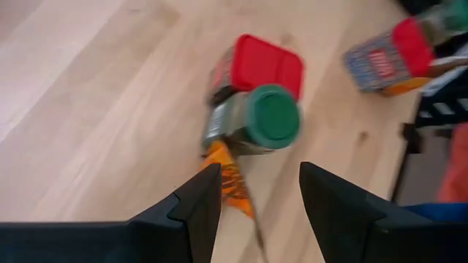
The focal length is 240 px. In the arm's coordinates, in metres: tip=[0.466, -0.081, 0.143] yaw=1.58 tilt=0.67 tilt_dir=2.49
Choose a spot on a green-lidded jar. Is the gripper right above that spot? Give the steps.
Green-lidded jar: at (265, 134)
Spot straight below the gripper: (185, 173)
Error right in the picture ≈ 0.026 m
Error up in the picture ≈ 0.026 m
Picture right, in the arm's axes = (cos(yaw), sin(yaw)) = (cos(1.58), sin(1.58)) = (-0.009, 1.000)
Picture up, in the arm's axes = (-sin(yaw), cos(yaw)) = (-1.000, -0.009)
Move = error right * picture right + error up * picture up = 0.026 * (-0.009, 1.000) + 0.026 * (-1.000, -0.009) = (-0.026, 0.026) m
Target = tip + move = (0.466, -0.081) + (-0.026, 0.026) = (0.440, -0.055) m
Distance to move = sqrt((-0.026)^2 + 0.026^2) = 0.037 m
Lined up (within 0.02 m)? 0.037 >= 0.02, so no
